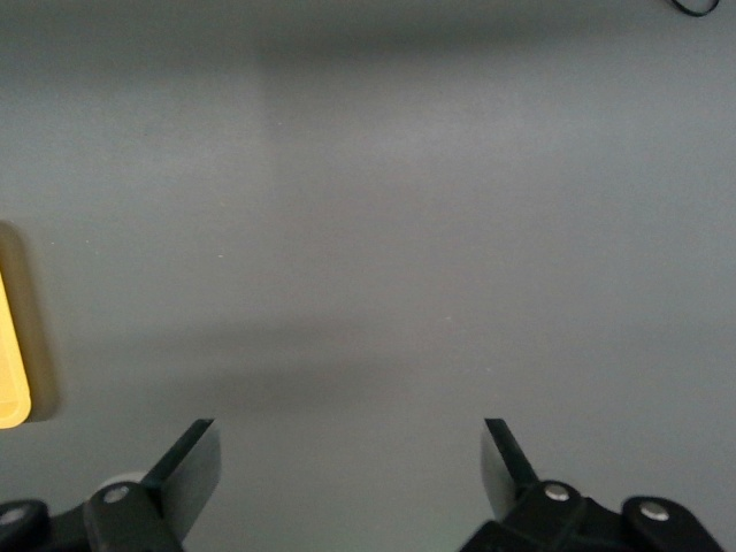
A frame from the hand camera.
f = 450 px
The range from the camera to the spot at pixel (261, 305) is fifty-six centimetres.
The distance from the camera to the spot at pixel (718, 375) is fifty-seven centimetres.
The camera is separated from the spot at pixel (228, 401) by fifty-eight centimetres.
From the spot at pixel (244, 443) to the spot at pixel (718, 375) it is sixty-three centimetres.
